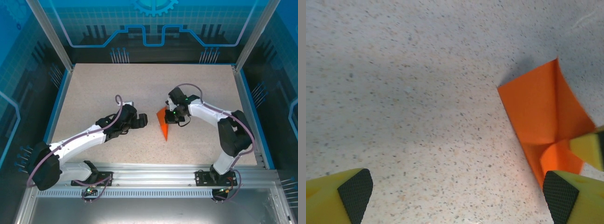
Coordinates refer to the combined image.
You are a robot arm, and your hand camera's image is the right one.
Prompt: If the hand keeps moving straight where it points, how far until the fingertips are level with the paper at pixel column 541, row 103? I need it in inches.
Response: 5.9

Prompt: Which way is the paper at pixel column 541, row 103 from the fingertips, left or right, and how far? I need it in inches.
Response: right: 4.3

